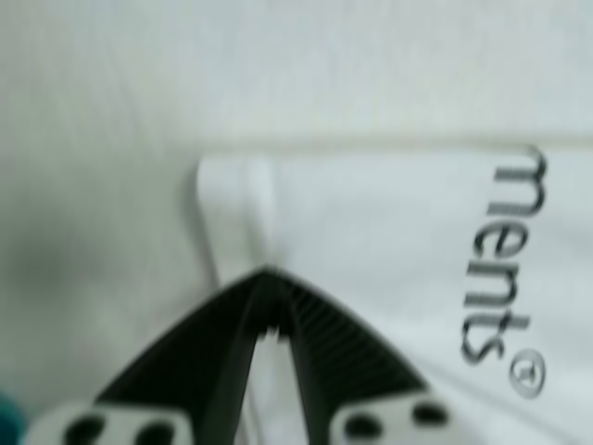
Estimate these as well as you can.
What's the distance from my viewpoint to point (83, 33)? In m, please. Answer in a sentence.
In this image, the depth of point (83, 33) is roughly 0.092 meters.
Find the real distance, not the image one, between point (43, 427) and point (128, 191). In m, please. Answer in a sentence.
Point (128, 191) lies at a distance from point (43, 427) of about 0.056 meters.
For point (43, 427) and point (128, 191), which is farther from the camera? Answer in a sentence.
Of point (43, 427) and point (128, 191), the one farther from the camera is point (128, 191).
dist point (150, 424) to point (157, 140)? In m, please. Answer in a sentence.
Between point (150, 424) and point (157, 140), the distance is 0.063 meters.
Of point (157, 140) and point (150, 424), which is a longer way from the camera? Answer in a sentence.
In this photo, of point (157, 140) and point (150, 424), the more distant one is point (157, 140).
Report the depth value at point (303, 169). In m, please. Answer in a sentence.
Relative to the camera, point (303, 169) sits at a depth of 0.110 meters.
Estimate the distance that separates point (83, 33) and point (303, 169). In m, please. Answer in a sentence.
Point (83, 33) and point (303, 169) sit about 0.059 meters from each other.
